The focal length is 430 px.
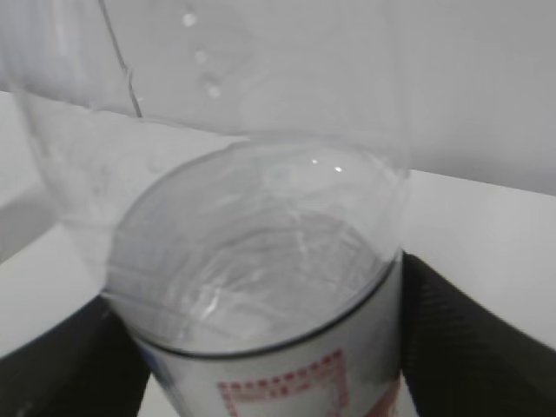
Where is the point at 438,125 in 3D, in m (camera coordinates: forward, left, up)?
(0.320, -0.118, 0.050)

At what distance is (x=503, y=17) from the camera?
25.9cm

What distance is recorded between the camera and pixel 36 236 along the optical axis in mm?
307

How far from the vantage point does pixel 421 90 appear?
31.1 cm

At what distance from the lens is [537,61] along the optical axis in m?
0.263

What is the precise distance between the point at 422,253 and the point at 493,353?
0.554 ft

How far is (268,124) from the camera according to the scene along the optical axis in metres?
0.341

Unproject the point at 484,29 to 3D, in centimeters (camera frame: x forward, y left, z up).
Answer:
(26.7, -12.7, 10.2)

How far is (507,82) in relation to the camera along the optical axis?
27.9cm

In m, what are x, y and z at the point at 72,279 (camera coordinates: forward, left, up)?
(0.263, 0.128, -0.053)

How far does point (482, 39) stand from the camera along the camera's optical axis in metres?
0.271

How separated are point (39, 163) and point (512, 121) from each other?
0.392 meters

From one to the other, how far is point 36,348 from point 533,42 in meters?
0.292

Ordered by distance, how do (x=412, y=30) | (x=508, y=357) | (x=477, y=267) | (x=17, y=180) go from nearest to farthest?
(x=508, y=357)
(x=477, y=267)
(x=412, y=30)
(x=17, y=180)

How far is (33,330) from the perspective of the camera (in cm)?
23.4

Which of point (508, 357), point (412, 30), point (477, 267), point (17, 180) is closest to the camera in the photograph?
point (508, 357)

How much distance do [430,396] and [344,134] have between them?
0.820ft

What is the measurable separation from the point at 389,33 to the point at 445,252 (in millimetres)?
151

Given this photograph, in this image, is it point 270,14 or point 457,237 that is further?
point 270,14

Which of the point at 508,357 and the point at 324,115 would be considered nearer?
the point at 508,357

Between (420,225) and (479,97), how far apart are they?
0.108 meters

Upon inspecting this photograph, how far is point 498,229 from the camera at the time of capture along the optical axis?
239 millimetres

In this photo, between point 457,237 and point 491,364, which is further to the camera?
point 457,237
